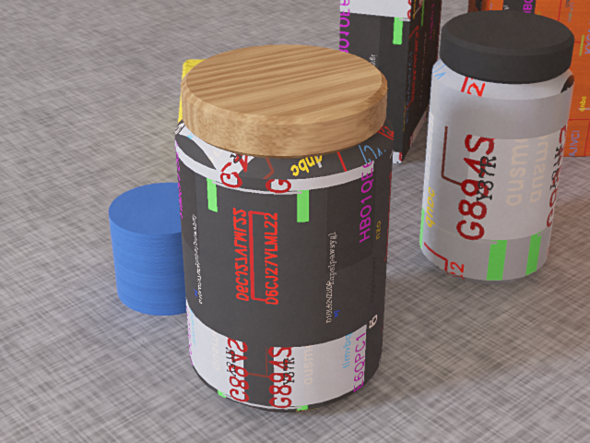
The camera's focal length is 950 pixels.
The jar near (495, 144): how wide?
59 mm
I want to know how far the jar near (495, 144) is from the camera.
400 mm
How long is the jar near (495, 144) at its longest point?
122 mm
